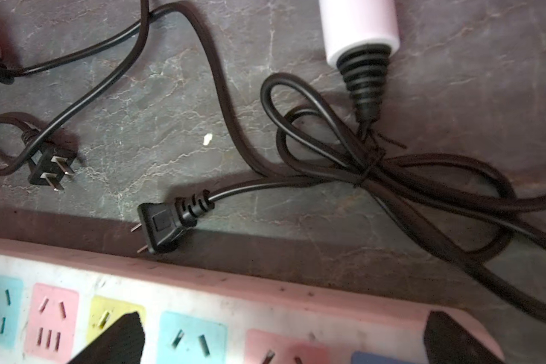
Suppose a haze effect is added that grows stronger toward the bottom of the picture; which of the loose plug @ 162,226 or the power strip @ 188,283 looks hazier?
Answer: The power strip
Which border of the image, left or right, is farther from the loose plug @ 162,226?
Answer: Right
